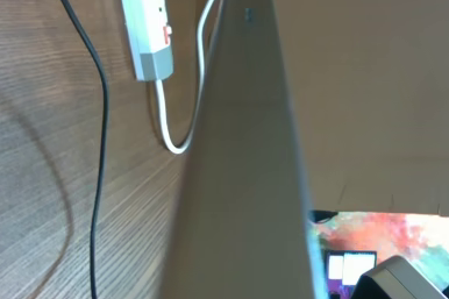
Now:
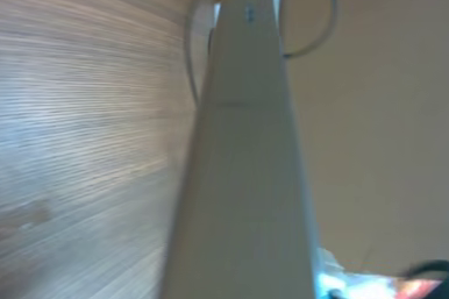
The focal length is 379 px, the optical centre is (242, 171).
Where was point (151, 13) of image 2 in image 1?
out of view
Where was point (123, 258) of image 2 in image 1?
out of view
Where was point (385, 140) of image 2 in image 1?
[361, 55]
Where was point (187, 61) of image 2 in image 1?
out of view
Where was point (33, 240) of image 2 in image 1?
out of view
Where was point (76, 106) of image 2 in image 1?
out of view
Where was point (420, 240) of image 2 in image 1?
[401, 170]
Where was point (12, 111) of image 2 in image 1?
out of view
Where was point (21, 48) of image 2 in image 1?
out of view
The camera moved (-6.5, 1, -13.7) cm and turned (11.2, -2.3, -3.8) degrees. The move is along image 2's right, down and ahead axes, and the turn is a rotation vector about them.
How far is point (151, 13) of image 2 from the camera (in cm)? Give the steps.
In image 1: out of view, so can't triangulate
Depth ≈ 35.3 cm
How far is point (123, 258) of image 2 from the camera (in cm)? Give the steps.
In image 1: out of view, so can't triangulate
Depth ≈ 33.6 cm
